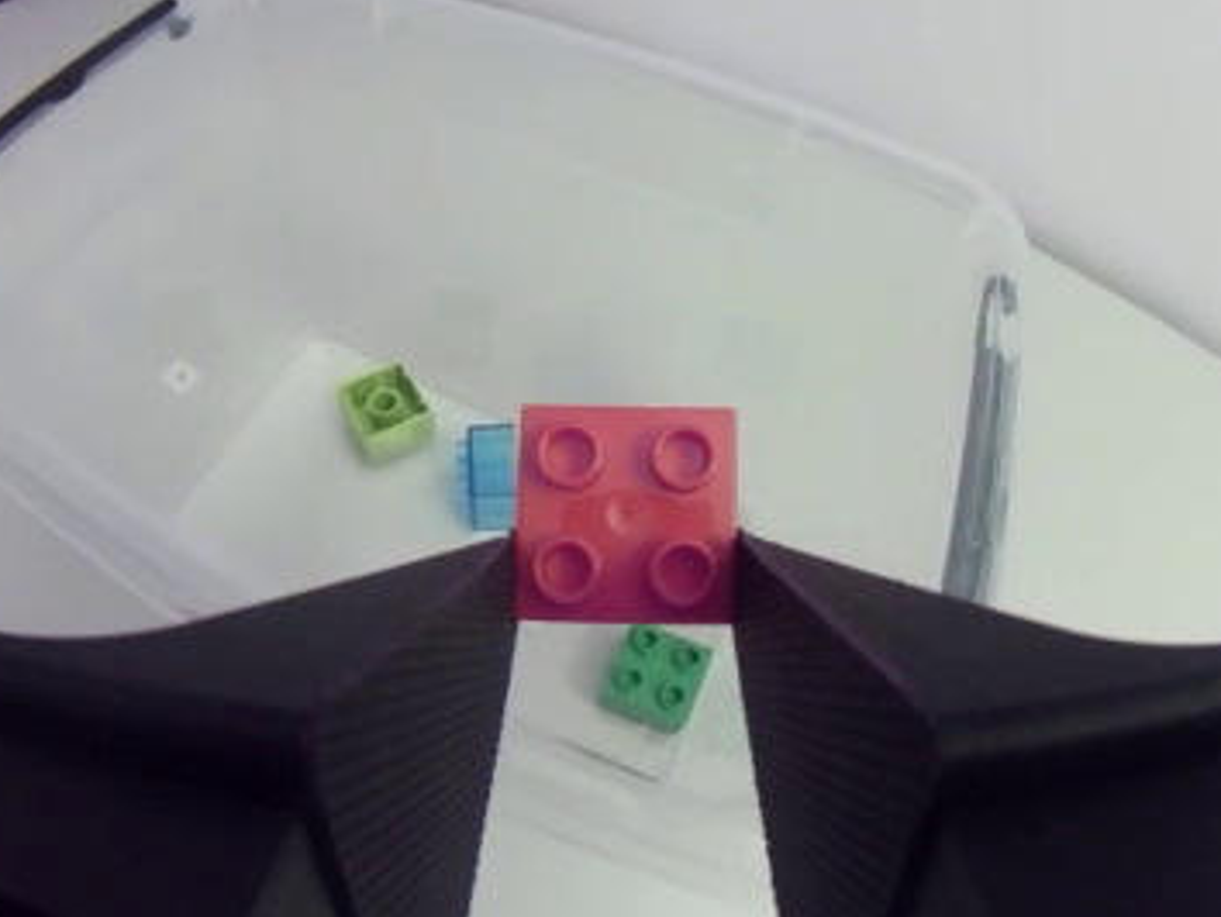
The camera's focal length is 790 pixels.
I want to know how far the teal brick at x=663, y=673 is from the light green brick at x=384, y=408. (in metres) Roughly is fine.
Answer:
0.16
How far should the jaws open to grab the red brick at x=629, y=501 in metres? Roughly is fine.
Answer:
0.03
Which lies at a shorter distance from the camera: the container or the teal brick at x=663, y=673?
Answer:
container
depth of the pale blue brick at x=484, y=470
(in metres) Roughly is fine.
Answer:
0.29
